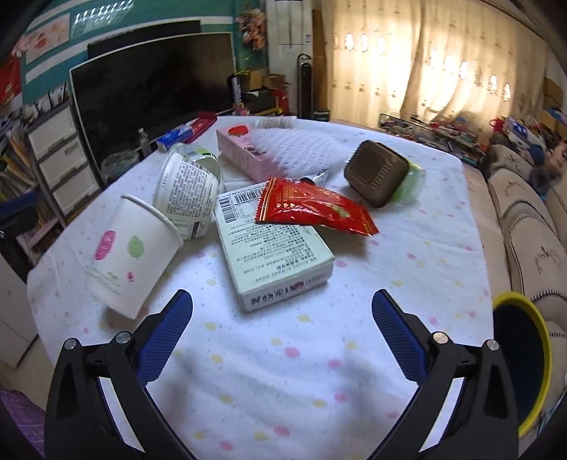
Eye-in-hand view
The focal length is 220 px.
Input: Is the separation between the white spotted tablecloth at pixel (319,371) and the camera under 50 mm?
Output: no
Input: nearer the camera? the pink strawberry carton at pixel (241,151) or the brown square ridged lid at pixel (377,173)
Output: the brown square ridged lid
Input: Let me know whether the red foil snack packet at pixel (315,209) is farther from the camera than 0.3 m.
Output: no
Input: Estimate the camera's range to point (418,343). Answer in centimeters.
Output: 6.1 cm
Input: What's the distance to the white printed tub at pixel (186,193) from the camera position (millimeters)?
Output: 162 mm
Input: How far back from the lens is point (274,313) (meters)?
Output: 0.155 m
